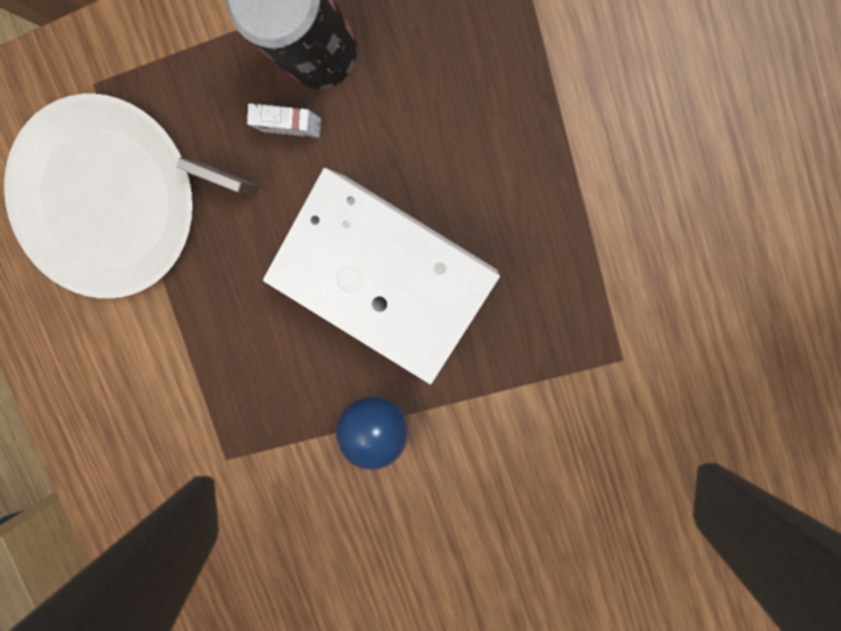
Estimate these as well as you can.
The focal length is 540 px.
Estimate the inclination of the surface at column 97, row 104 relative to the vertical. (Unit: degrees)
roughly 68 deg
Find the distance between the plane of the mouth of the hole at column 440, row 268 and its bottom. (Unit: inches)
roughly 0.3 inches
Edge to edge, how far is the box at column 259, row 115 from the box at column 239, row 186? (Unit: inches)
roughly 1.9 inches
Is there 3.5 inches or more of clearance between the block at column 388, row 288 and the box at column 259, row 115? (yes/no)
no
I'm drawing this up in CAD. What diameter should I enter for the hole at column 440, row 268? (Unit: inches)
roughly 0.4 inches
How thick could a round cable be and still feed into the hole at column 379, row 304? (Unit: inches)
roughly 0.5 inches
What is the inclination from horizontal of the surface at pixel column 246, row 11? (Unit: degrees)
roughly 0 deg
